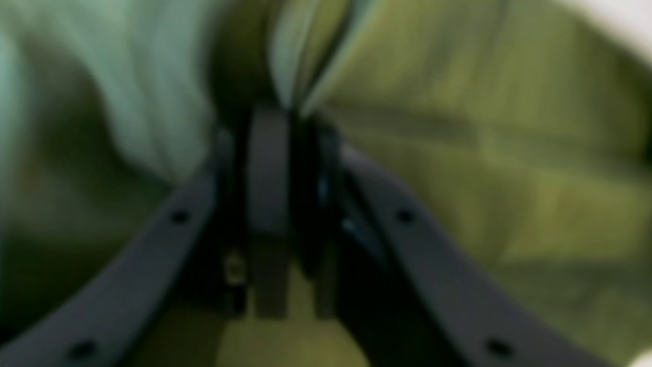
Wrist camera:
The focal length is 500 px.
* **estimated depth of the spot at <87, 302>:** 2.5 inches
* **estimated 3D distance, the spot at <413, 328> to the spot at <458, 295>:** 0.3 inches
* **more distant: the spot at <423, 315> or the spot at <361, 183>:** the spot at <361, 183>
* **the spot at <397, 269> observed depth:** 2.9 inches
* **depth to the spot at <458, 295>:** 2.7 inches
